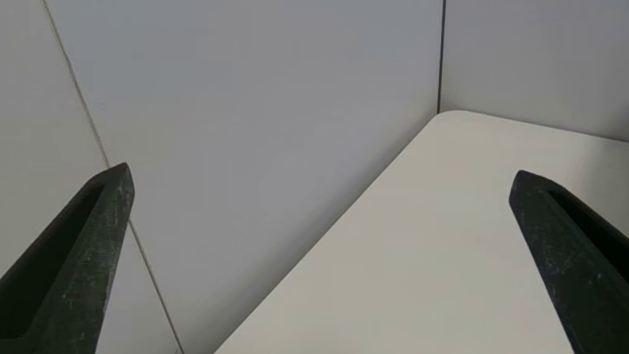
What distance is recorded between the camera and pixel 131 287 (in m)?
0.287

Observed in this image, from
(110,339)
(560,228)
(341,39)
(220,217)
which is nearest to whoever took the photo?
(560,228)

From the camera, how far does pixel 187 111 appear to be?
0.943 ft

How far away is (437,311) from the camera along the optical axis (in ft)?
1.176

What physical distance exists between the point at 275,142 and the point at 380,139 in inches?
6.79

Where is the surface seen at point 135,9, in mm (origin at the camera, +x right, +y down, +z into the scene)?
(-86, -80, 242)

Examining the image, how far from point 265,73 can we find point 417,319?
19.7 centimetres

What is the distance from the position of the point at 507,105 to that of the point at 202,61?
382 millimetres

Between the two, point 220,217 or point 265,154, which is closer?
point 220,217

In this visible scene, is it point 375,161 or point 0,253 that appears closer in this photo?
point 0,253

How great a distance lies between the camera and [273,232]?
39.7 centimetres

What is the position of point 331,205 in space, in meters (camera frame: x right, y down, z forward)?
(0.015, 0.026, 0.465)

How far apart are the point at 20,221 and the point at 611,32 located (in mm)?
488

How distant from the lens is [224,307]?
37.1 centimetres

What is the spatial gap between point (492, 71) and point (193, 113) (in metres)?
0.368

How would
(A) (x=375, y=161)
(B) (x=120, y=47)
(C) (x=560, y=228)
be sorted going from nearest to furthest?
(C) (x=560, y=228) → (B) (x=120, y=47) → (A) (x=375, y=161)

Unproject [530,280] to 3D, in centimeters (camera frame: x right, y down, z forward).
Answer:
(15.6, 7.5, 37.6)

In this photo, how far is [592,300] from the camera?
3.65 inches

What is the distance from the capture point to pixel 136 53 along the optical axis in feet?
0.817

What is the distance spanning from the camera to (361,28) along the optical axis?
419 millimetres

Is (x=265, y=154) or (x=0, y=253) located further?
(x=265, y=154)

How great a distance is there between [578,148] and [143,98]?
1.397 feet

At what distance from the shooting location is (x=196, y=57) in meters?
0.282
